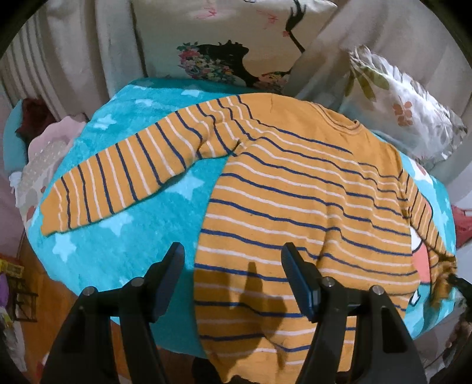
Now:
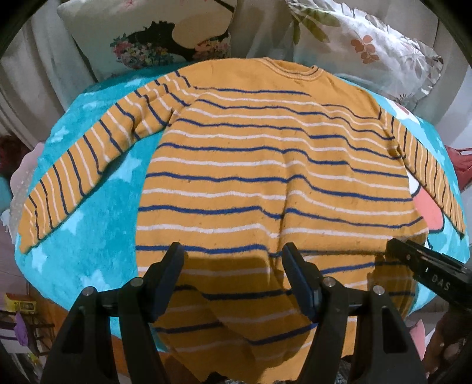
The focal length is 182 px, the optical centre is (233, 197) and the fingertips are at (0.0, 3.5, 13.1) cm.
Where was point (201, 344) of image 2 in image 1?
[241, 351]
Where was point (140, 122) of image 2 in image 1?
[205, 142]
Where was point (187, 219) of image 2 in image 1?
[248, 249]
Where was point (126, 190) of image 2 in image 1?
[187, 208]
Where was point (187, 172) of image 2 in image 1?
[250, 206]
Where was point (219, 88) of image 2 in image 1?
[279, 128]
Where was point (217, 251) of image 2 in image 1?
[271, 278]
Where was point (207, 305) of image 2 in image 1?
[256, 320]
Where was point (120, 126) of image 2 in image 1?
[186, 141]
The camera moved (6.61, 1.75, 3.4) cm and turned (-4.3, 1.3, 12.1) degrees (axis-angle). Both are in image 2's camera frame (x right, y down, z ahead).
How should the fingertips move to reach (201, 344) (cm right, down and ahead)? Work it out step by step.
In image 1: (241, 351)
Lens distortion: too large to triangulate
Depth: about 12.1 cm
Right of the camera: about -2.8 cm
Down from the camera: about 13.0 cm
From the fingertips = (right, down, depth) - fingertips = (-2.8, 13.0, 12.1) - (0.0, 3.5, 13.1) = (-2.8, 9.5, -1.0) cm
Would the fingertips close on that exact spot? no
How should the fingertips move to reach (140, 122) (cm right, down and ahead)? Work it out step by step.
In image 1: (205, 142)
Lens distortion: too large to triangulate
Depth: about 21.6 cm
Right of the camera: about -13.1 cm
Down from the camera: about -10.6 cm
From the fingertips = (right, down, depth) - fingertips = (-13.1, -10.6, 21.6) - (0.0, 3.5, 13.1) = (-13.1, -14.1, 8.5) cm
Would the fingertips close on that exact spot? no
